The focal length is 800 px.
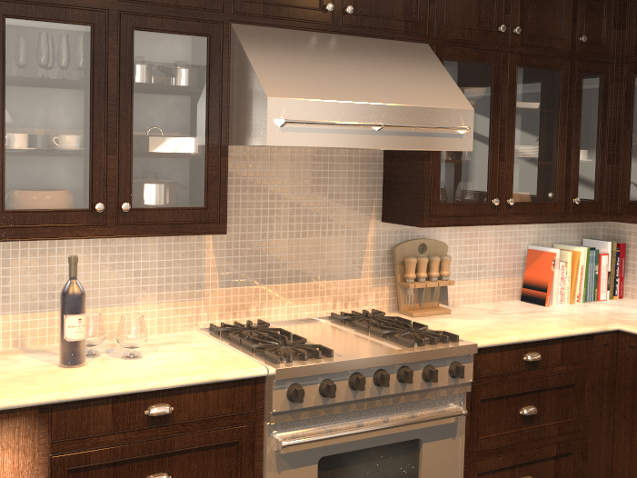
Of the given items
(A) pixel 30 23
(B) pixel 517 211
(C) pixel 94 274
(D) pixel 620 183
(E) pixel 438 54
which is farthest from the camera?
(D) pixel 620 183

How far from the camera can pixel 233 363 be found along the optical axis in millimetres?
2820

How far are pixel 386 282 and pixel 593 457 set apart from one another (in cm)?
121

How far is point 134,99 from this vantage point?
109 inches

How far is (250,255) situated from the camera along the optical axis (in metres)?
3.41

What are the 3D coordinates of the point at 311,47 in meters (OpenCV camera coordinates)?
(-0.03, -0.73, 3.03)

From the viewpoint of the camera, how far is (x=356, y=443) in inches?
119

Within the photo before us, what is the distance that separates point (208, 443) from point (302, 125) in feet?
3.71

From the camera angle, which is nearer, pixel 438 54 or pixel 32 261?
pixel 32 261

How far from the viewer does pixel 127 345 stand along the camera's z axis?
280 cm

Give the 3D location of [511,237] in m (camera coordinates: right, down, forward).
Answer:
(0.99, -0.01, 4.19)

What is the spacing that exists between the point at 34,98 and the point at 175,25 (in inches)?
22.4

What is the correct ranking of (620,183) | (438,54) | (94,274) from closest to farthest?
(94,274), (438,54), (620,183)

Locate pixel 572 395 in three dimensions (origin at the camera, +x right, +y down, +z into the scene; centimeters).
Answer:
(112, 69, 366)

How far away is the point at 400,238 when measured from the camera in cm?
382

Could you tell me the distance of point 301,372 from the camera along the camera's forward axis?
2798 millimetres

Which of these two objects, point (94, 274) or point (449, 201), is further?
point (449, 201)

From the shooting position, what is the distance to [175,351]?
297 cm

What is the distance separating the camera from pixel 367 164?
3.68 meters

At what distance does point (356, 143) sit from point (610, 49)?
70.7 inches

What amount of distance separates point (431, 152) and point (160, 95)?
1249mm

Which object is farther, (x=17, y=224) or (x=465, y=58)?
(x=465, y=58)

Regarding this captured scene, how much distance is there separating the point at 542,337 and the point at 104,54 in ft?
6.99
